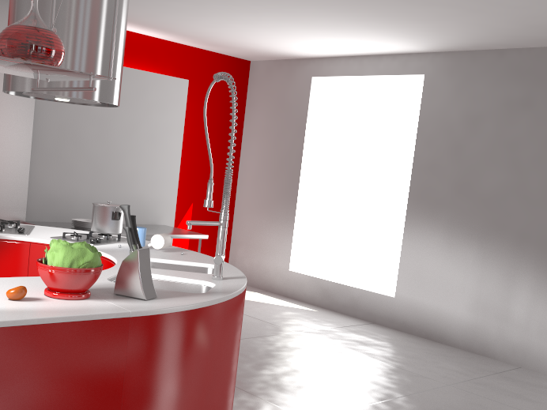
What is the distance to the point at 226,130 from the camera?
8.13 metres

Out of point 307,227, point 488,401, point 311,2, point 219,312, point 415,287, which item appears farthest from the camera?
point 307,227

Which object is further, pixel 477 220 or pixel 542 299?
pixel 477 220

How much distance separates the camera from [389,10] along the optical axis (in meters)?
5.11

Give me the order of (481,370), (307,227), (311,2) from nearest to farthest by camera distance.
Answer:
(311,2) < (481,370) < (307,227)

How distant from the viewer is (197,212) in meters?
7.97

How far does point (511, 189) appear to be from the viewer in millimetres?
5936

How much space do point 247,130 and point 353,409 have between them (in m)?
4.61

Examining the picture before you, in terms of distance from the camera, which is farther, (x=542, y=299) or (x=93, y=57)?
(x=542, y=299)

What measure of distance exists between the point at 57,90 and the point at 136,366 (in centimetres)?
97

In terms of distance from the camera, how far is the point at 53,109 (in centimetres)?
627

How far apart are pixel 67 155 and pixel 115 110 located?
664 millimetres

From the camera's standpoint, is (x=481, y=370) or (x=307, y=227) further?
(x=307, y=227)

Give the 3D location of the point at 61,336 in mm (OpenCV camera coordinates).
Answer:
(-653, 404, 2117)

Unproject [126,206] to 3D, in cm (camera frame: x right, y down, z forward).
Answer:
(-54, 1, 254)

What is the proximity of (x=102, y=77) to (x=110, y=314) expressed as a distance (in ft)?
2.49

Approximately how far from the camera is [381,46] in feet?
21.3

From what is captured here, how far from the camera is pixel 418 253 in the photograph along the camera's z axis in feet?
21.5

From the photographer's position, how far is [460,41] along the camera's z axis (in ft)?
19.5

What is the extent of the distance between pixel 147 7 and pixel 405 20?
6.93ft

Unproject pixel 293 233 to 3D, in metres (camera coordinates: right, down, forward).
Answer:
(0.22, 0.31, 7.67)

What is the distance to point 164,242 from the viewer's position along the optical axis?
371 centimetres

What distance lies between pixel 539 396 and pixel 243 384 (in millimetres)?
2157
